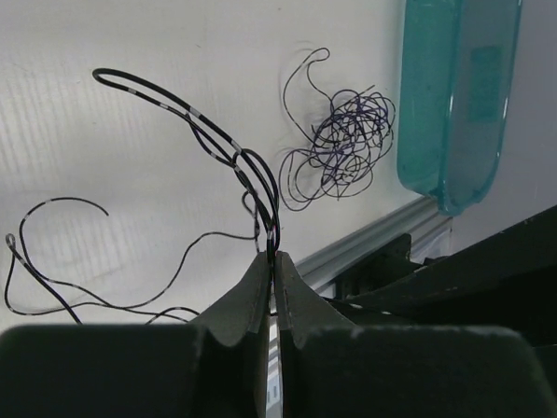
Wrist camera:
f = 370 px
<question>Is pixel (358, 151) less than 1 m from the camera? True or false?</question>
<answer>true</answer>
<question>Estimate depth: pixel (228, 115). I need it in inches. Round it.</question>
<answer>12 in</answer>
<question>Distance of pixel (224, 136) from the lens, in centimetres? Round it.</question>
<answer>31 cm</answer>
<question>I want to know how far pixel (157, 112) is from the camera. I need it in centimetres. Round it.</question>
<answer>27 cm</answer>
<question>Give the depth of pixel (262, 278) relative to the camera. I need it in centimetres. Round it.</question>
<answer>11 cm</answer>
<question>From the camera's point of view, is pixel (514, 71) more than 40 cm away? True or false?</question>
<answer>true</answer>
